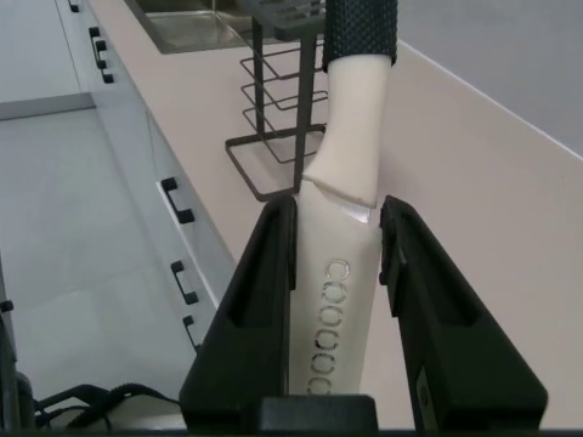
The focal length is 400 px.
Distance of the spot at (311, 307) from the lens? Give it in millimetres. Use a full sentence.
Seen from the camera, the spot at (311, 307) lies at a depth of 115 mm.
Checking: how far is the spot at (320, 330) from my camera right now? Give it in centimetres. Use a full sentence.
The spot at (320, 330) has a depth from the camera of 11.7 cm.
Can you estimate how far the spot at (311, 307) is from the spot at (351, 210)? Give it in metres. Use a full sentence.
As the crow flies, the spot at (351, 210) to the spot at (311, 307) is 0.031 m.
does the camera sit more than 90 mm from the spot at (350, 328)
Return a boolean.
True
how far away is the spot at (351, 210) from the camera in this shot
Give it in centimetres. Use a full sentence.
The spot at (351, 210) has a depth from the camera of 11.0 cm.
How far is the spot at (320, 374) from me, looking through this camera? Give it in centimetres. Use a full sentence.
The spot at (320, 374) has a depth from the camera of 12.1 cm.
